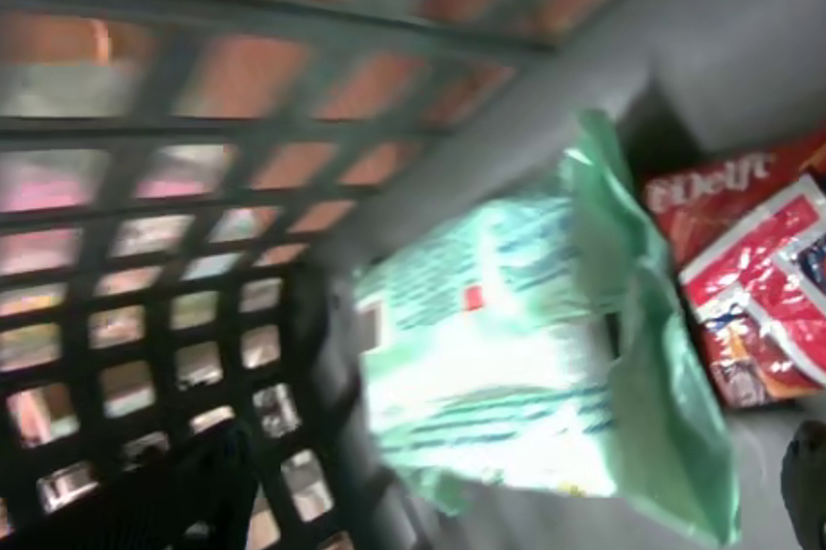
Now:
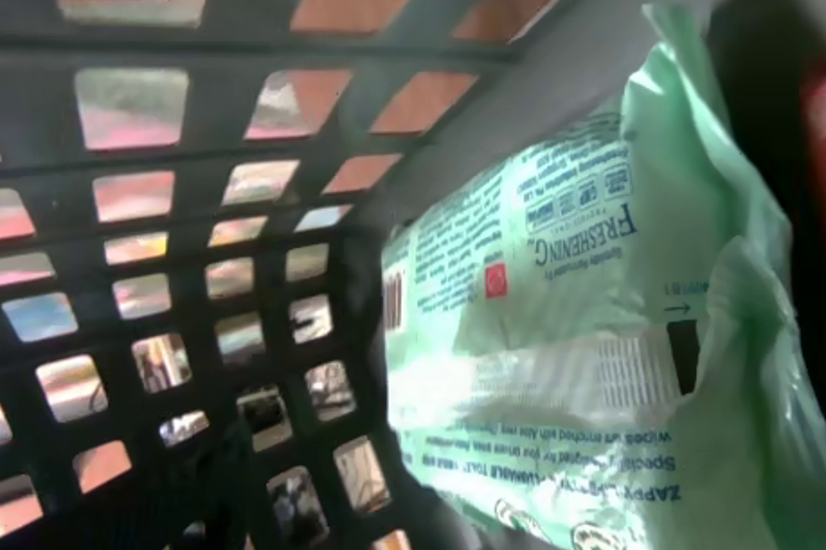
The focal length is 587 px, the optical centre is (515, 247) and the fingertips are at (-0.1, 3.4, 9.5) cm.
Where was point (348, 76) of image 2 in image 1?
[335, 147]
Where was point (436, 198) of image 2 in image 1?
[403, 239]
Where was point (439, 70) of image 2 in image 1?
[399, 142]
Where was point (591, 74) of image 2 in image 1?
[520, 146]
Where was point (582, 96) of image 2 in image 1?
[514, 161]
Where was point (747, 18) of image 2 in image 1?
[646, 115]
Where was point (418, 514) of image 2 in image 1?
[359, 514]
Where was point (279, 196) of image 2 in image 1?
[260, 235]
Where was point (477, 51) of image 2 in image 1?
[428, 129]
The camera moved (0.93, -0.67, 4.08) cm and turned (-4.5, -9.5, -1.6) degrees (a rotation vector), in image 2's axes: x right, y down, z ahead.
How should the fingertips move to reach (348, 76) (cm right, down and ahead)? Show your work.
Match in image 1: (335, 147)
Lens distortion: small
With the camera's turn undone = (335, 147) rotated by (4.5, 9.5, 1.6) degrees = (439, 100)
Disparity in x = 439 - 348 = 91 px
Pixels from centre = 439 - 515 = -76 px
Depth = (focal length · move right - pixels from centre · move ahead) / disparity = (587 · 0.93 - (-76) · 4.08) / 91 = (545.91 - (-310.08)) / 91 = 855.99 / 91 = 9.4 cm
Right of the camera = (x - centre x) · depth / focal length = (348 - 515) · 9.4 / 587 = -2.7 cm
Down from the camera = (y - centre y) · depth / focal length = (76 - 247) · 9.4 / 587 = -2.7 cm
Offset = (right, down, depth) - fingertips = (-2.7, -2.7, 9.4) - (-0.1, 3.4, 9.5) = (-2.6, -6.1, -0.1) cm
Is that point where the fingertips would close? no
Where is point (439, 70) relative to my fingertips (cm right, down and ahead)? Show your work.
Match in image 1: (399, 142)
Lens distortion: small
With the camera's turn undone = (399, 142) rotated by (4.5, 9.5, 1.6) degrees = (500, 94)
Disparity in x = 500 - 439 = 61 px
Pixels from centre = 500 - 515 = -15 px
Depth = (focal length · move right - pixels from centre · move ahead) / disparity = (587 · 0.93 - (-15) · 4.08) / 61 = (545.91 - (-61.2)) / 61 = 607.11 / 61 = 10.0 cm
Right of the camera = (x - centre x) · depth / focal length = (439 - 515) · 10.0 / 587 = -1.3 cm
Down from the camera = (y - centre y) · depth / focal length = (70 - 247) · 10.0 / 587 = -3.0 cm
Offset = (right, down, depth) - fingertips = (-1.3, -3.0, 10.0) - (-0.1, 3.4, 9.5) = (-1.2, -6.4, 0.5) cm
Is that point where the fingertips would close? no
